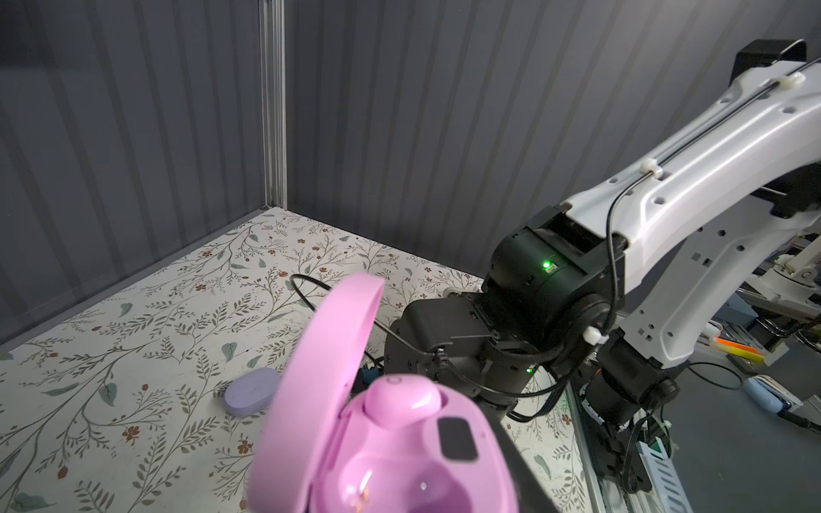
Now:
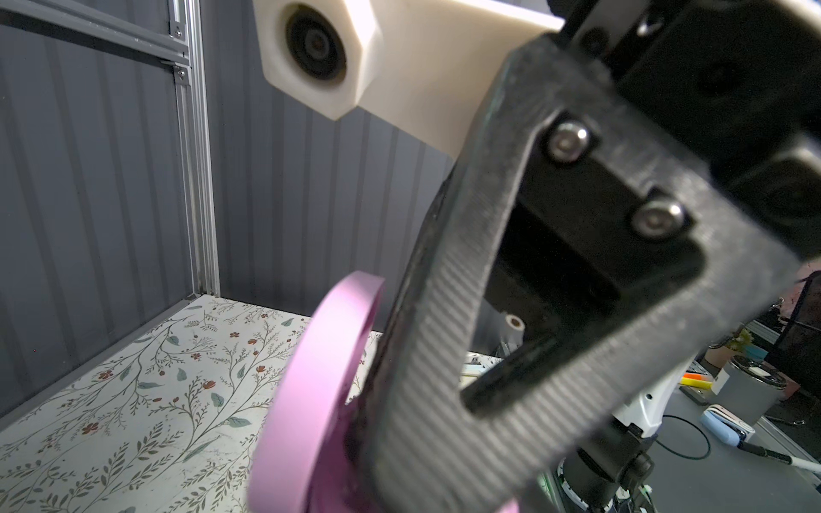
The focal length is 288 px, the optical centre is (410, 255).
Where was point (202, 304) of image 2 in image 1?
[274, 213]
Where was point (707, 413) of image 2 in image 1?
[752, 380]
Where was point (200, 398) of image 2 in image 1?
[277, 282]
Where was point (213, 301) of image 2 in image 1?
[282, 212]
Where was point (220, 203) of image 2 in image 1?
[291, 123]
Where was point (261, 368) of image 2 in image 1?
[323, 269]
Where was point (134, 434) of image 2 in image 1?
[231, 297]
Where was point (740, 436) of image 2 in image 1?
[784, 405]
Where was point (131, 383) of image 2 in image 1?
[226, 262]
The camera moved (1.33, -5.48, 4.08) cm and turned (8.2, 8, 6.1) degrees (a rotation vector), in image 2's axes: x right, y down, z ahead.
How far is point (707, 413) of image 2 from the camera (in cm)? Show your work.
In image 1: (752, 380)
Lens distortion: small, but non-square pixels can throw off triangulation
Estimated depth ≈ 58.8 cm
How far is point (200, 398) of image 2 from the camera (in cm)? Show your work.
In image 1: (277, 282)
Lens distortion: small, but non-square pixels can throw off triangulation
Estimated depth ≈ 43.5 cm
